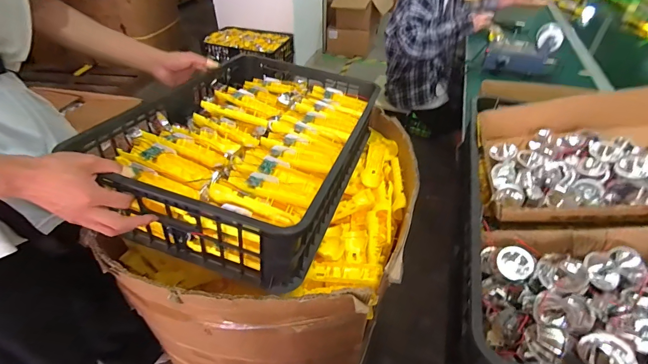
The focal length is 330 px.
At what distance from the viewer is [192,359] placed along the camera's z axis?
70.3 centimetres

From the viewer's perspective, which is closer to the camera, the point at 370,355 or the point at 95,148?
the point at 95,148

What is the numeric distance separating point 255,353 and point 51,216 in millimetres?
448

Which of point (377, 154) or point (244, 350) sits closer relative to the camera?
point (244, 350)

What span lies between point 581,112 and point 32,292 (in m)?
1.026

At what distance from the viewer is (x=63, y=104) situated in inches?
54.07

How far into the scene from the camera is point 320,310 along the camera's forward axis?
19.91 inches

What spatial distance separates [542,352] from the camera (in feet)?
1.266

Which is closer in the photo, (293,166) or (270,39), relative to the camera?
(293,166)

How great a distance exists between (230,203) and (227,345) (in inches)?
13.99

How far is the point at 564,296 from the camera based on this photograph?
418 mm

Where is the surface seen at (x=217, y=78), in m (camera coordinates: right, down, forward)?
(-0.257, -0.250, 0.797)

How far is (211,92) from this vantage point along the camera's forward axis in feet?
2.587

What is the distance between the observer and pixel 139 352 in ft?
3.290

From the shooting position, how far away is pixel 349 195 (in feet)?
2.465

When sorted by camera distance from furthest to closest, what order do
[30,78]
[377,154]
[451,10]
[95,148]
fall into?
[30,78] > [451,10] > [377,154] > [95,148]

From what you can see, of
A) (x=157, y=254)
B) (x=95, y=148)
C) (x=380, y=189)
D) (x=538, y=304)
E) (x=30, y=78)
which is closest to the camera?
(x=538, y=304)

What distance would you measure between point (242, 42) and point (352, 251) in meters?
1.882

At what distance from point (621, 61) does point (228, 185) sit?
2328 mm

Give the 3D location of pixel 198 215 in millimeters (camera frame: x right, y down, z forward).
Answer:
(-175, 46, 460)

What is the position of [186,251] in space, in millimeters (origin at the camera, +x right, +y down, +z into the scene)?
(-214, 109, 515)

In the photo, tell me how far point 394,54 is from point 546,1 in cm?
99.5

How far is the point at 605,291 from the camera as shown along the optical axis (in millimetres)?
415
